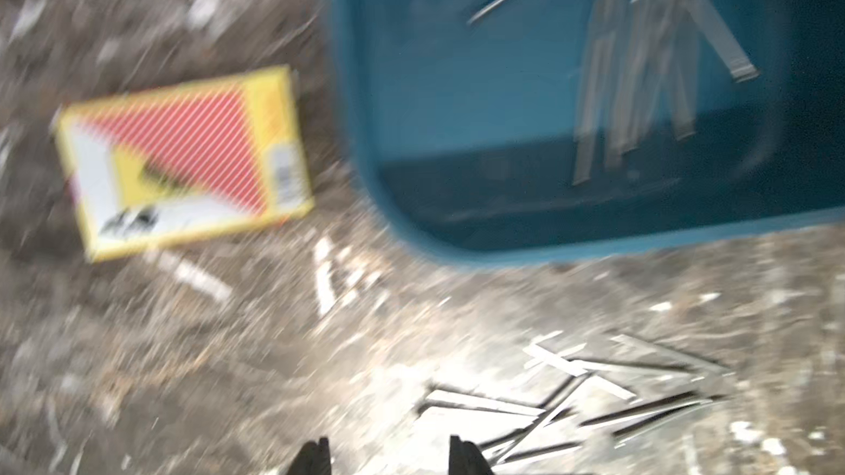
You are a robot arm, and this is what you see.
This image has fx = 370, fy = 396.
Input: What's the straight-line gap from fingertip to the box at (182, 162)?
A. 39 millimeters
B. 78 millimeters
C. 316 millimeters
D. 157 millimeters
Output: D
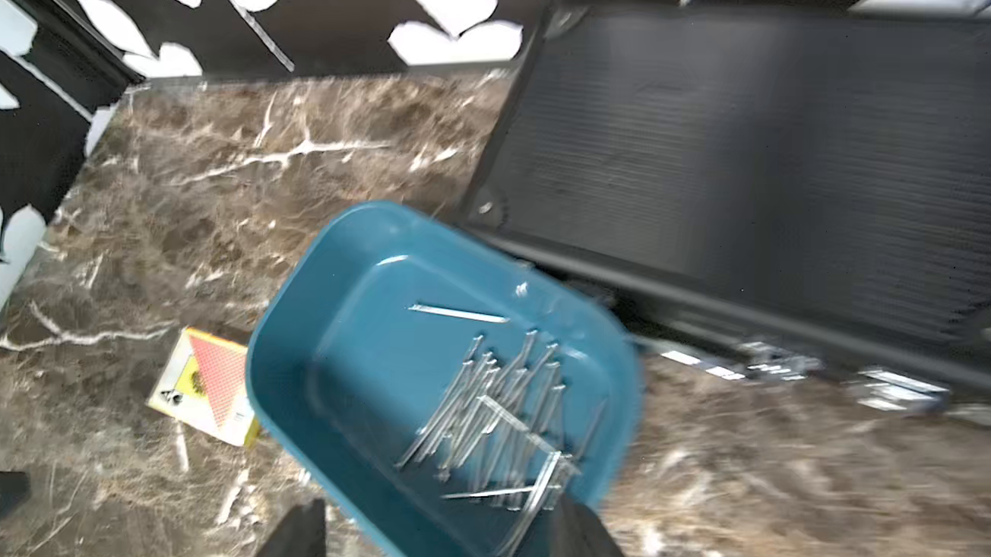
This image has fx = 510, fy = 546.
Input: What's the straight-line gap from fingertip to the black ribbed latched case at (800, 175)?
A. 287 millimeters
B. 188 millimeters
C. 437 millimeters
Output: A
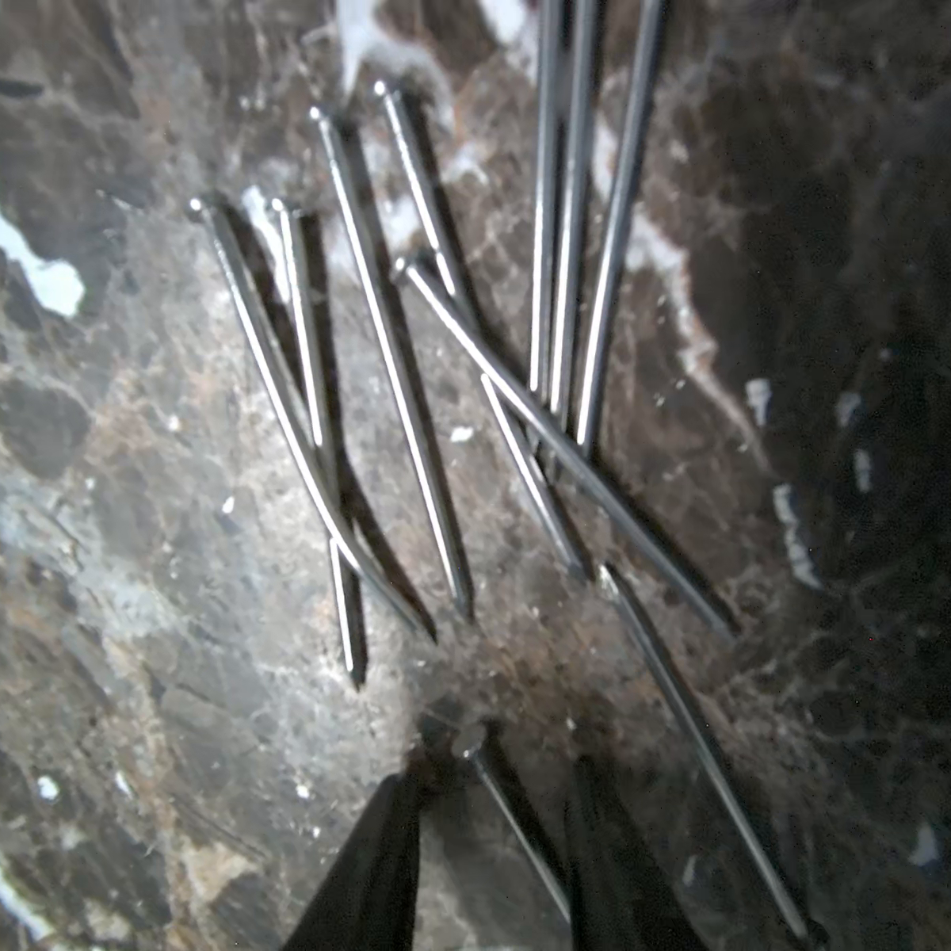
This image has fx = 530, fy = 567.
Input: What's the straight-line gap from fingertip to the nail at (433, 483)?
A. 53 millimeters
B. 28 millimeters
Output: A
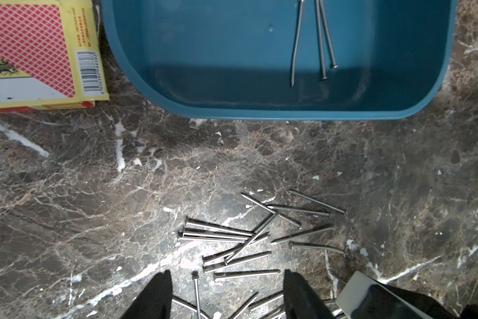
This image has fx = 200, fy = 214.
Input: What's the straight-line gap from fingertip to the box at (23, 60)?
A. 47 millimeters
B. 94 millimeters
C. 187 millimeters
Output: C
